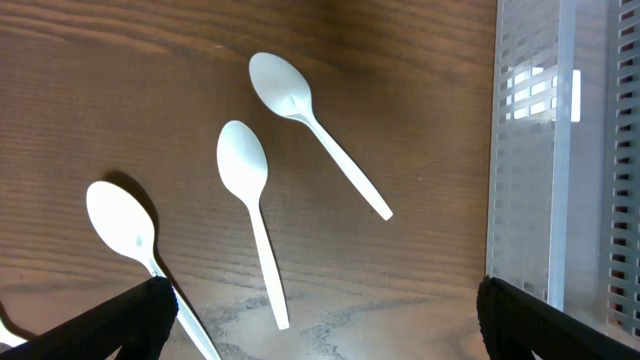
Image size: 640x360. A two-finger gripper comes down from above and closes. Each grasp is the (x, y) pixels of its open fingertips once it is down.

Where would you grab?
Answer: [[97, 250], [158, 197]]

